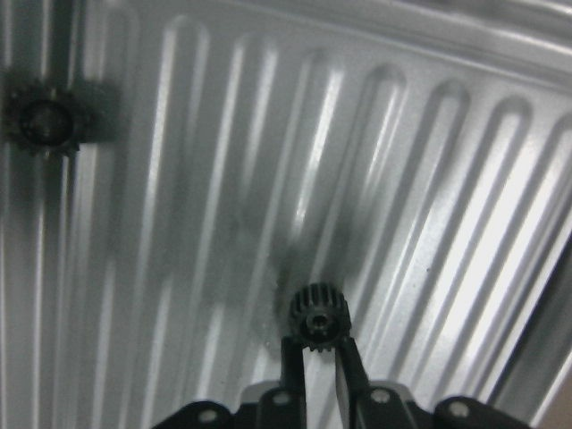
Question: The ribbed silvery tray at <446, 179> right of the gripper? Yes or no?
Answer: Yes.

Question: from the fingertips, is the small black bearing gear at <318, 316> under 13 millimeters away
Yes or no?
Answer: No.

